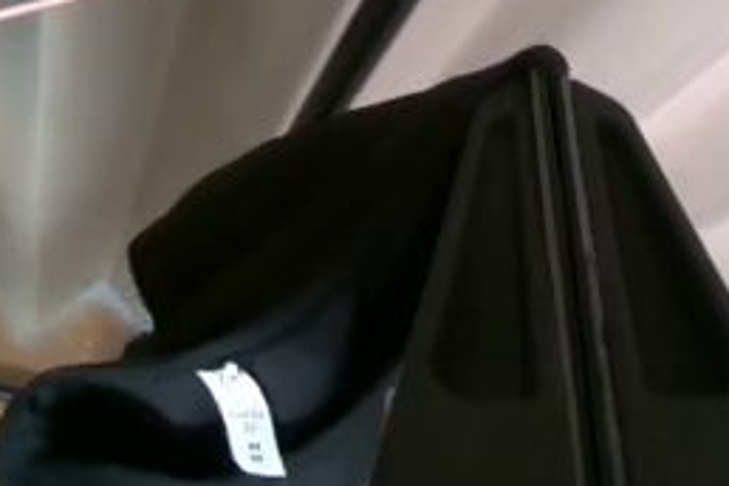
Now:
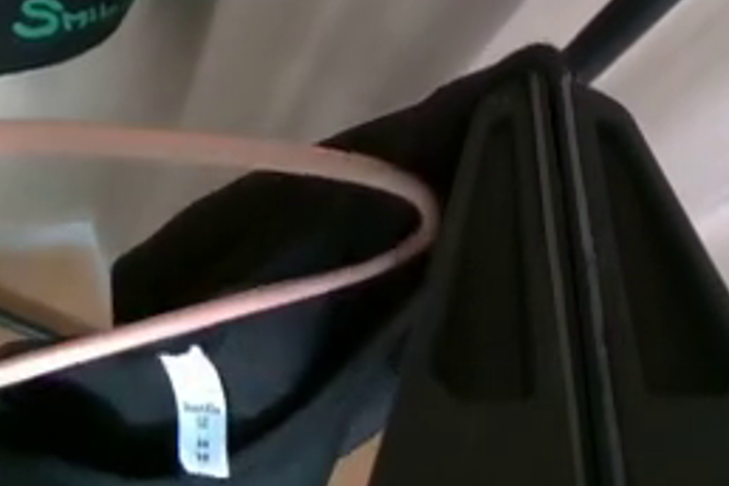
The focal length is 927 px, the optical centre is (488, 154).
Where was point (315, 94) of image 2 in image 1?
[176, 103]
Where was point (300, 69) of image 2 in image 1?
[157, 80]
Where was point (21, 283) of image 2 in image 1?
out of view
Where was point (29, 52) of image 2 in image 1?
out of view
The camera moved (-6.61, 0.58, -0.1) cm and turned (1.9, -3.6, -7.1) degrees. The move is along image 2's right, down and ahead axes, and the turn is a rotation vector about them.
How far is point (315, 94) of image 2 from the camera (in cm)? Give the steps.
Same point in image 1: (176, 103)
Lens distortion: small
Without the rotation = (176, 103) rotated by (-1.9, 3.6, 7.1) degrees = (247, 101)
Shift in x = 247 - 315 = -68 px
Pixels from centre = 247 - 488 = -241 px
Depth = (focal length * move right - pixels from centre * move ahead) / shift = (927 * (-6.61) - (-241) * (-0.1)) / (-68) = (-6127.47 - 24.1) / (-68) = -6151.57 / (-68) = 90.5 cm
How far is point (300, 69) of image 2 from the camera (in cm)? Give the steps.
Same point in image 1: (157, 80)
Lens distortion: small
Without the rotation = (157, 80) rotated by (-1.9, 3.6, 7.1) degrees = (231, 76)
Shift in x = 231 - 300 = -69 px
Pixels from centre = 231 - 488 = -257 px
Depth = (focal length * move right - pixels from centre * move ahead) / shift = (927 * (-6.61) - (-257) * (-0.1)) / (-69) = (-6127.47 - 25.7) / (-69) = -6153.17 / (-69) = 89.2 cm
